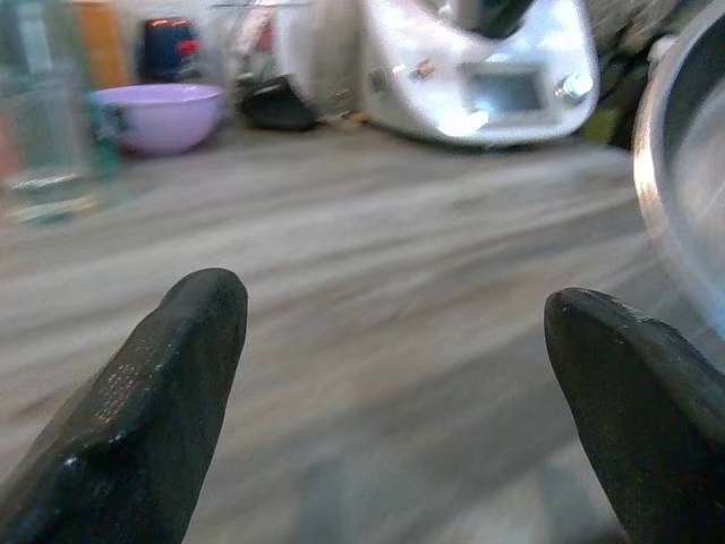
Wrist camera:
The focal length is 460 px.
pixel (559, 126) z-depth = 52.5 centimeters.
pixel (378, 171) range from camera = 44.5 centimeters.
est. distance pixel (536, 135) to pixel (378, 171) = 20.0 centimeters.
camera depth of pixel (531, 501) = 14.6 centimeters.
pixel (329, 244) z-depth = 30.5 centimeters.
